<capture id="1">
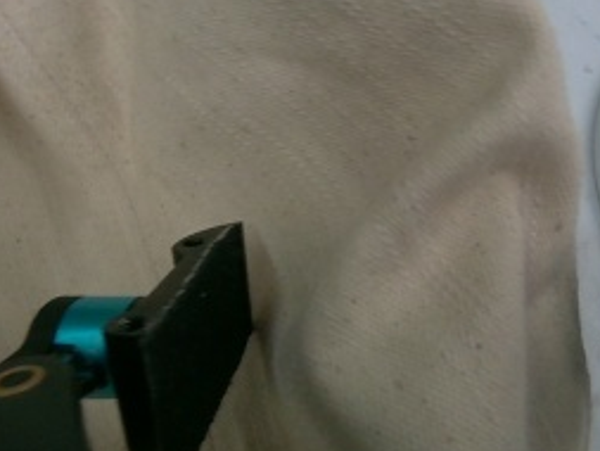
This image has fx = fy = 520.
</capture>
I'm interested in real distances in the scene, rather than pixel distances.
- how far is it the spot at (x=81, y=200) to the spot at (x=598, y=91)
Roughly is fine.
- The estimated distance from the spot at (x=598, y=91) to the spot at (x=81, y=200) is 13cm.
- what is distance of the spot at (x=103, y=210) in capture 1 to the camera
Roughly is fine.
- From the lens, the spot at (x=103, y=210) in capture 1 is about 11cm away.
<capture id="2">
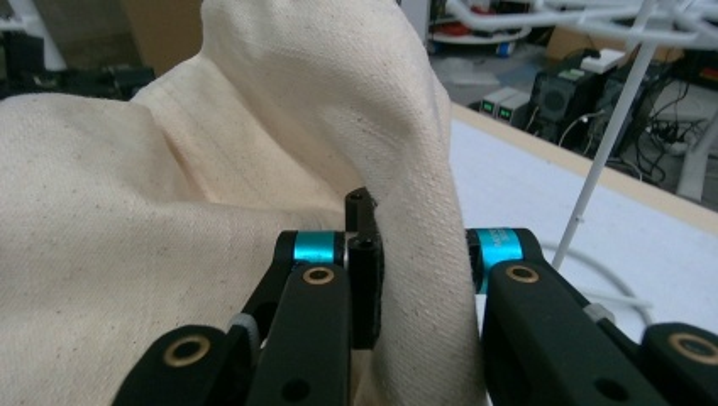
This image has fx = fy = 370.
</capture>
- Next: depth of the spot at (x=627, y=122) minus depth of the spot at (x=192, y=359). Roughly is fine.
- From the viewpoint, the spot at (x=627, y=122) is farther than the spot at (x=192, y=359) by approximately 145cm.
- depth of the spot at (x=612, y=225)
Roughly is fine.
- The camera is separated from the spot at (x=612, y=225) by 34cm.
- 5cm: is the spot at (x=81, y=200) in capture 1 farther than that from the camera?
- Yep.
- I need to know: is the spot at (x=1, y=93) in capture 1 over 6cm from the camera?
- Yep.
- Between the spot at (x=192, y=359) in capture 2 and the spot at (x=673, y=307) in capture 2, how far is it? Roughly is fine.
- The spot at (x=673, y=307) in capture 2 and the spot at (x=192, y=359) in capture 2 are 34cm apart.
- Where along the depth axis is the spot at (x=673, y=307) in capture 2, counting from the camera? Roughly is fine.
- The depth at the spot at (x=673, y=307) in capture 2 is 27cm.
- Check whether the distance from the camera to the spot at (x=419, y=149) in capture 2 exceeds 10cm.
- Nope.
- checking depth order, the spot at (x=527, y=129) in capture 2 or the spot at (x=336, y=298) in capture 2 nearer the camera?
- Looking at the spot at (x=527, y=129) in capture 2 and the spot at (x=336, y=298) in capture 2, what sits nearer the lens is the spot at (x=336, y=298) in capture 2.
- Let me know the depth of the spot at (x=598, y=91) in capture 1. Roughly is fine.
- The distance between the lens and the spot at (x=598, y=91) in capture 1 is 13cm.
